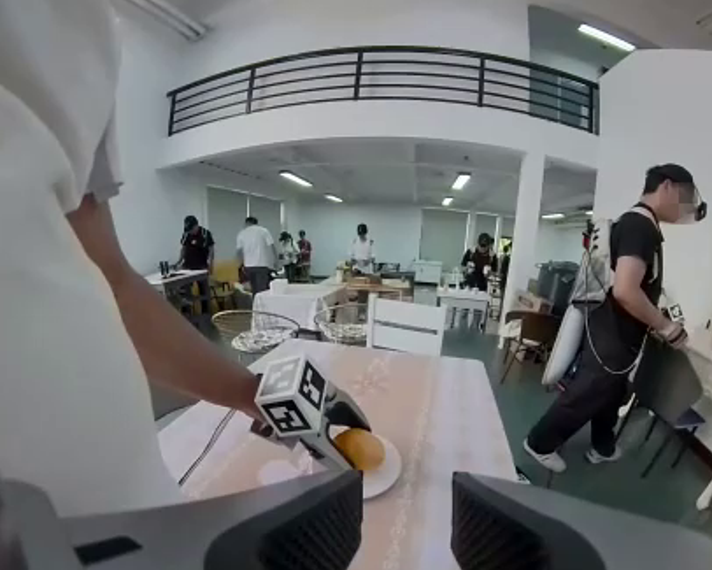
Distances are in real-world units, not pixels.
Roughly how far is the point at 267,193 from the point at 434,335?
5720mm

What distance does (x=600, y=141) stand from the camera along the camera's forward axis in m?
2.387

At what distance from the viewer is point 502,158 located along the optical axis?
3.475m

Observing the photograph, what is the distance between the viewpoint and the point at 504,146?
2772mm

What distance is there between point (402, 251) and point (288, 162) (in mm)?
2736

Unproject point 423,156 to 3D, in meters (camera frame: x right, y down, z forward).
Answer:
(0.978, -2.037, 4.023)

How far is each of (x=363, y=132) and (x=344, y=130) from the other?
24.2 cm

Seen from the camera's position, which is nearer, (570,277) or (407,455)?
(407,455)

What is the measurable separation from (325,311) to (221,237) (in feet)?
14.817

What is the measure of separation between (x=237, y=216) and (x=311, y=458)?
6.382m

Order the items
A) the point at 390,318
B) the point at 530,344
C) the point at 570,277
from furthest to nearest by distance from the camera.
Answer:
the point at 570,277 > the point at 530,344 > the point at 390,318

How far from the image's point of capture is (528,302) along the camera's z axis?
2.404 m

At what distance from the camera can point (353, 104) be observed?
10.403ft

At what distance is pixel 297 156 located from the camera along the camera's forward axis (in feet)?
14.475

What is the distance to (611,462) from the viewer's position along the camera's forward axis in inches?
34.94

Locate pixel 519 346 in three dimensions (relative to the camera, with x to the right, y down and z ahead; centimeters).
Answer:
(136.3, 47.5, 190.0)

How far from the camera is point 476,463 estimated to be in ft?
1.181

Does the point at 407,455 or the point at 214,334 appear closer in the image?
the point at 407,455

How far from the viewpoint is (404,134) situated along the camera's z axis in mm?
3065

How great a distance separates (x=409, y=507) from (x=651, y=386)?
136.9cm

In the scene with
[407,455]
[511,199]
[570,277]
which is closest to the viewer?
[407,455]

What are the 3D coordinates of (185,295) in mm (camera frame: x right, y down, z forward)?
(-2449, 64, 3656)

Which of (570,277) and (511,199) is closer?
(570,277)
